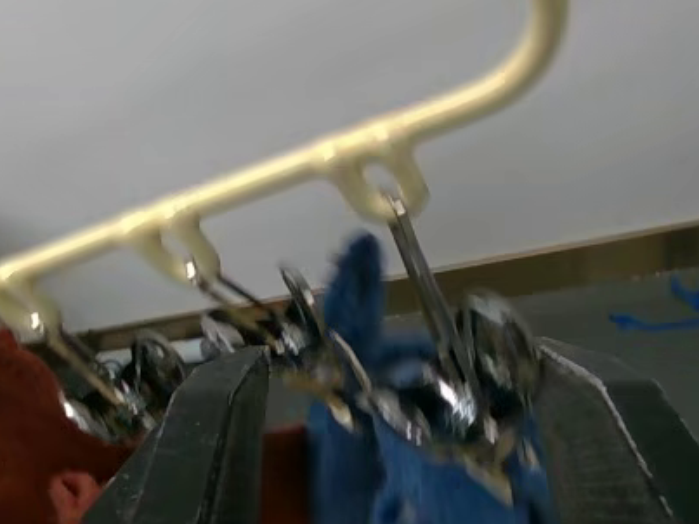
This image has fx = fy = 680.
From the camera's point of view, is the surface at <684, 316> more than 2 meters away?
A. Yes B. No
B.
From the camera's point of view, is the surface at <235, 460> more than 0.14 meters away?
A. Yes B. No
B.
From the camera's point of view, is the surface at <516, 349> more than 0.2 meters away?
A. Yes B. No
B.
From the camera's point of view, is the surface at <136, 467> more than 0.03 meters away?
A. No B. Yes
B.
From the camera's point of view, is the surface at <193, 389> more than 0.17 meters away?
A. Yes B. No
B.
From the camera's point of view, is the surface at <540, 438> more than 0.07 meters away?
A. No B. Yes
B.
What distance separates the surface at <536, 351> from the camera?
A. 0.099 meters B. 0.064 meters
A.
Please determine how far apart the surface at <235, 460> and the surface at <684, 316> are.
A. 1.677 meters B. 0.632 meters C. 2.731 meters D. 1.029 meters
D.
